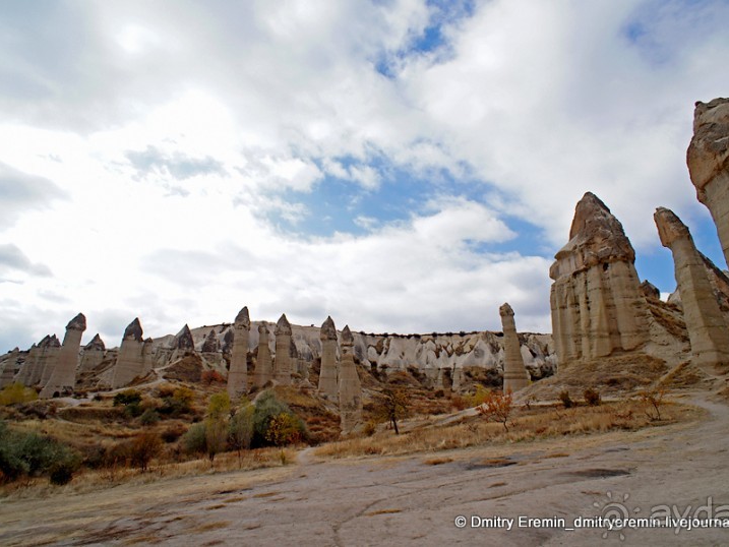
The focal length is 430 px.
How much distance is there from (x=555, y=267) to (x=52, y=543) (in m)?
36.1

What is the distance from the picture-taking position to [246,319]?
158ft

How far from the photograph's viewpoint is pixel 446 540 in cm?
362

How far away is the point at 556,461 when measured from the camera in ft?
25.5

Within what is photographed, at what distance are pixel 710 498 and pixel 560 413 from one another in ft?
53.4

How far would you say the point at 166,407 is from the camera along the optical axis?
129ft

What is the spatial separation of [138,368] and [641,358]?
5536 cm

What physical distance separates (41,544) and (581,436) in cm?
1232

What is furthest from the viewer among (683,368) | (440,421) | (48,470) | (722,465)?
(440,421)

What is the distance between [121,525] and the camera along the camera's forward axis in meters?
7.01

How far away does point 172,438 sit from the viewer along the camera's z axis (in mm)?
29625

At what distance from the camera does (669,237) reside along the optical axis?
23.8 meters

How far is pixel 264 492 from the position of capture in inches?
346

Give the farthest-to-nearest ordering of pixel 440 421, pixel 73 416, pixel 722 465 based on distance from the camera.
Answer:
pixel 73 416 > pixel 440 421 > pixel 722 465

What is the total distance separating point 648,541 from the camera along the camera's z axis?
297 centimetres

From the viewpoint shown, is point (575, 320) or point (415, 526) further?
point (575, 320)

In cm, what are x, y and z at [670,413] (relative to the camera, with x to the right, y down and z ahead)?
(1008, 461, 1378)

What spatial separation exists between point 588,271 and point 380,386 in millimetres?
43045

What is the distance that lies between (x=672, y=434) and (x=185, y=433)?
27.7 m

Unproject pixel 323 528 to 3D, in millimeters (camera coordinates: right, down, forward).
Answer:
(-440, 2781, 4678)

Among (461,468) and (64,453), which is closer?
(461,468)

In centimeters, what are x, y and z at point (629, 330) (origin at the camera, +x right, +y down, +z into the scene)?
(1797, 390, 2842)

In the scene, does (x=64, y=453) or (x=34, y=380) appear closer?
(x=64, y=453)
